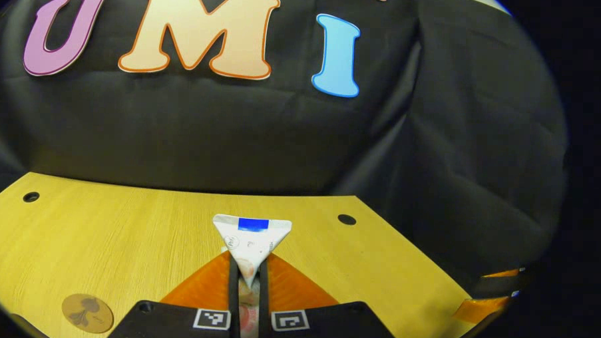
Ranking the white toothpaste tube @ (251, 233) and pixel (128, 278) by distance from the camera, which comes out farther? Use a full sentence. Comparing the white toothpaste tube @ (251, 233) with pixel (128, 278), the object at greater depth is pixel (128, 278).
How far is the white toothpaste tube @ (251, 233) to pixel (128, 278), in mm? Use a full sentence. As the crow flies, the white toothpaste tube @ (251, 233) to pixel (128, 278) is 252 millimeters.
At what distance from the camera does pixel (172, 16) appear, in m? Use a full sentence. From the viewpoint of this photo, pixel (172, 16) is 0.279 meters away.
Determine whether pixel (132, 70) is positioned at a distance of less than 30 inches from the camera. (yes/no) yes
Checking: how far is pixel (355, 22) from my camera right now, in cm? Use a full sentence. In camera coordinates, pixel (355, 22) has a depth of 46.0 centimeters.
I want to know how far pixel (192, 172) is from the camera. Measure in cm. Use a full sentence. The z-distance from the camera to pixel (192, 172) is 48.3 centimeters.
